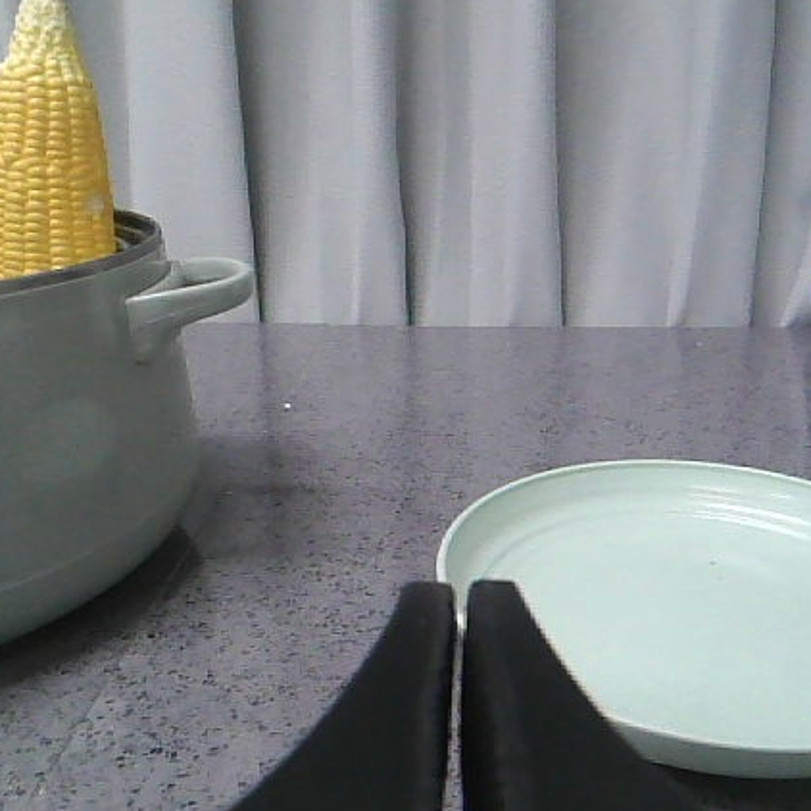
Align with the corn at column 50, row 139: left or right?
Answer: Left
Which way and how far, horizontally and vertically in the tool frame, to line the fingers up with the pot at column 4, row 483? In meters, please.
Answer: Left: 0.144 meters, down: 0.059 meters
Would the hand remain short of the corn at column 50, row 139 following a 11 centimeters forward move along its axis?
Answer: Yes
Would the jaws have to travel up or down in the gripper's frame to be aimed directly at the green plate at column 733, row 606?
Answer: Down
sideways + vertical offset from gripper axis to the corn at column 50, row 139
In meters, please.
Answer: Left: 0.155 meters, up: 0.038 meters
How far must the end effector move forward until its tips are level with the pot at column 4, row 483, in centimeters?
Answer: About 17.8 centimeters
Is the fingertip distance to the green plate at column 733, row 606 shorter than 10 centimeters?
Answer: No
